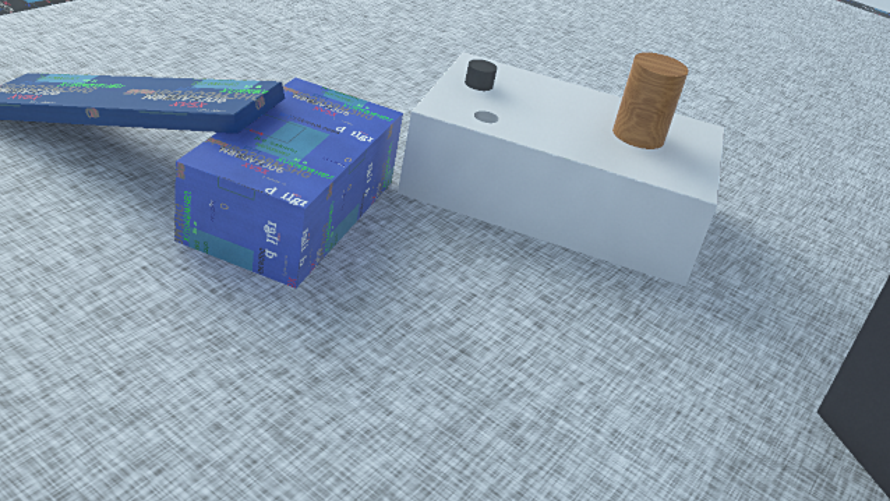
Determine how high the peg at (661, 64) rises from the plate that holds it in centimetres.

4.8 centimeters.

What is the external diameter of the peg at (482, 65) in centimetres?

1.8 centimeters.

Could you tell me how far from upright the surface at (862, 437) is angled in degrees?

0 deg.

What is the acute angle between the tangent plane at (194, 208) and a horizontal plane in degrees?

90 deg.

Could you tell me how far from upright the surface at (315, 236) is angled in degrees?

0 deg.

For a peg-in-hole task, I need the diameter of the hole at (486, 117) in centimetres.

1.5 centimeters.

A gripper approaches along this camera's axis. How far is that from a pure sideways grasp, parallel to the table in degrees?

35 deg.

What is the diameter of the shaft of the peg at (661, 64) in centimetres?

3.2 centimeters.

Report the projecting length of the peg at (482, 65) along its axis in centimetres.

1.3 centimeters.

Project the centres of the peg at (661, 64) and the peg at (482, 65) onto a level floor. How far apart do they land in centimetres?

10.3 centimeters.

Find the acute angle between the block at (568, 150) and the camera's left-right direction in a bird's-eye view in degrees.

18 deg.

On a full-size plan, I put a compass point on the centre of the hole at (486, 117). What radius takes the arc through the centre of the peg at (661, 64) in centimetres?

9.3 centimeters.

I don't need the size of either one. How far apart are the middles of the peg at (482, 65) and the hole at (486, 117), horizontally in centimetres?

4.4 centimeters.

